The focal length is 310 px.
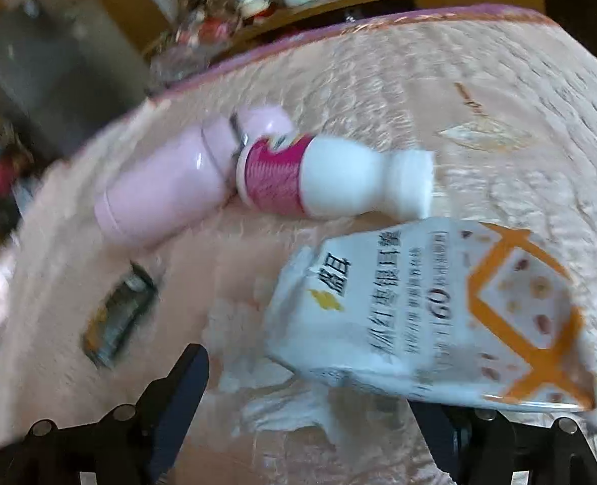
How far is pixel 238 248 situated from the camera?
20.9cm

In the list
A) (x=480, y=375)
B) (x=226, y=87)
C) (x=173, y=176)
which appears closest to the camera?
(x=480, y=375)

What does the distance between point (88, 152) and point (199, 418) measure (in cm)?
73.9

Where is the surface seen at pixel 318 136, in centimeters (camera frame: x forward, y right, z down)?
(16.9, 1.1, -6.0)

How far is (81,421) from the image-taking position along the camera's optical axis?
17.6 centimetres

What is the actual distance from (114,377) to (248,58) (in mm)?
597

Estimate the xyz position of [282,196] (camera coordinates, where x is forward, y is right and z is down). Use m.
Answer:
(0.170, -0.009, -0.025)

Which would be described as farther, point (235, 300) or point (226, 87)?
point (226, 87)

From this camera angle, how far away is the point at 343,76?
12.38 inches

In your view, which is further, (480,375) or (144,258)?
(144,258)

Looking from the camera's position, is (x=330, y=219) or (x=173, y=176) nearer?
(x=330, y=219)

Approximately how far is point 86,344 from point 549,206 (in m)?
0.332

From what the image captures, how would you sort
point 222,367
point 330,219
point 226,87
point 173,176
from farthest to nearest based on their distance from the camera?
point 226,87 → point 173,176 → point 330,219 → point 222,367

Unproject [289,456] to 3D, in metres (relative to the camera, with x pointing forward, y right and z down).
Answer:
(0.116, -0.004, 0.095)

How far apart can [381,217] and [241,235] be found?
0.097 metres

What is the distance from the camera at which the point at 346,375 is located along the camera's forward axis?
3.14 inches

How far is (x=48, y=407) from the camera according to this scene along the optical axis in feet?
0.673

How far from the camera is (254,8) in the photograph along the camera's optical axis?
110.1cm

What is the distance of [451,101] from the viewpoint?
217 mm

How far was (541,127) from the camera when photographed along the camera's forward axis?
16.5 cm

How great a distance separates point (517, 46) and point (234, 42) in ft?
3.986

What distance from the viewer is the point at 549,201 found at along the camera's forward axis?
133 millimetres

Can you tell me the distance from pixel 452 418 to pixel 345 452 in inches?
2.53
